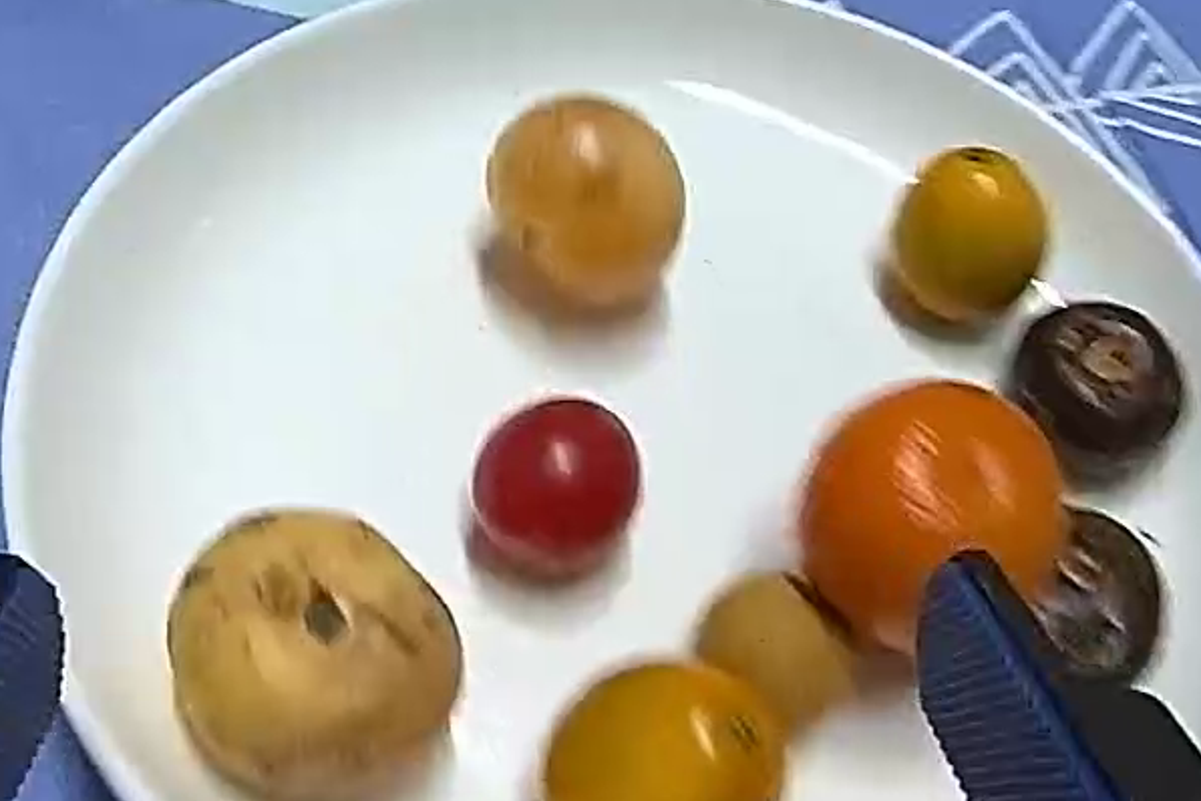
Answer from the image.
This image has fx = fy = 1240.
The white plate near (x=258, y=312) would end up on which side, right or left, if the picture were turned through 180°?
right
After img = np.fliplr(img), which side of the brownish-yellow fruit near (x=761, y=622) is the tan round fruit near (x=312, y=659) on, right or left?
right
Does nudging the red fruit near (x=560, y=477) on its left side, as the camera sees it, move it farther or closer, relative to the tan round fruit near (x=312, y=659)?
farther
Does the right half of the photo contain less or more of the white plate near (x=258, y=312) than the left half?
less
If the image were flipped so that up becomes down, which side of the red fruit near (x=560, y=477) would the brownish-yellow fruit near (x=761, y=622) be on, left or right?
right
